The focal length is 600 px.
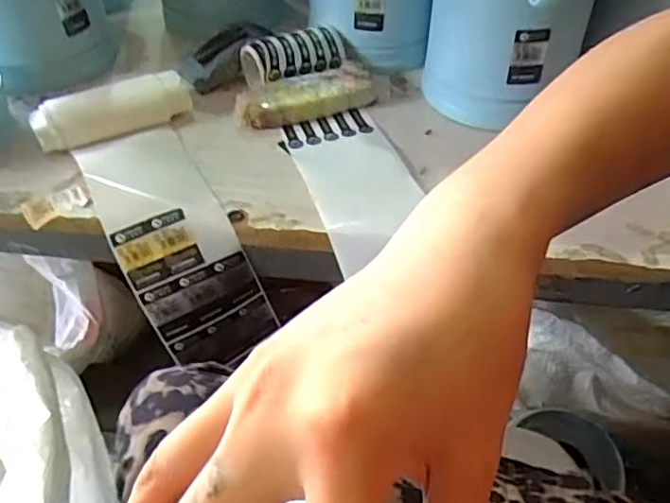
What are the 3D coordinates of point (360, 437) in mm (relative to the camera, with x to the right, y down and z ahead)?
(6, 46, 150)

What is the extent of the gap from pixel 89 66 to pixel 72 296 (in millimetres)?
348

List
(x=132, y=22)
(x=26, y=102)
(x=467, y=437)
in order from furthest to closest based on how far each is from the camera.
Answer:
1. (x=132, y=22)
2. (x=26, y=102)
3. (x=467, y=437)

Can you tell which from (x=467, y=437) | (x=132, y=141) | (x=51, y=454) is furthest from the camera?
(x=132, y=141)

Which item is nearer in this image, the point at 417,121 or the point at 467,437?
the point at 467,437

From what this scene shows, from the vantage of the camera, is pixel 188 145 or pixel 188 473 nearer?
pixel 188 473

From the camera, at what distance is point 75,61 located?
664 millimetres

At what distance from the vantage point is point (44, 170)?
22.42 inches

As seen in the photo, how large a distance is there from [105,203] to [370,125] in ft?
0.89

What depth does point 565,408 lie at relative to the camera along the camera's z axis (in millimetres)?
801

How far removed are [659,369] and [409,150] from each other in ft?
1.78

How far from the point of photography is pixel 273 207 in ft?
1.75

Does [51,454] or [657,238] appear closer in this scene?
[51,454]

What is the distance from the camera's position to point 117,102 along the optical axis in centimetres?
59.8

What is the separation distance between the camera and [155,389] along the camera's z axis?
42.3 centimetres

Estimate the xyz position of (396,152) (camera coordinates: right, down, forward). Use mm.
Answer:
(61, -97, 589)

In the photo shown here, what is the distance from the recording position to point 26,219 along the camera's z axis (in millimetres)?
521

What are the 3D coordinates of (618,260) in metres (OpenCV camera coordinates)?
(0.233, 0.007, 0.494)

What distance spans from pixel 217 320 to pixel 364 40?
0.35m

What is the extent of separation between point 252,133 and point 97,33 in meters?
0.24

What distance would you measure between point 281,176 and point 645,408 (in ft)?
1.95

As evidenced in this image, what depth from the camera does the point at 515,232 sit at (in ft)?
0.63

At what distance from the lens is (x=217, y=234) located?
522mm
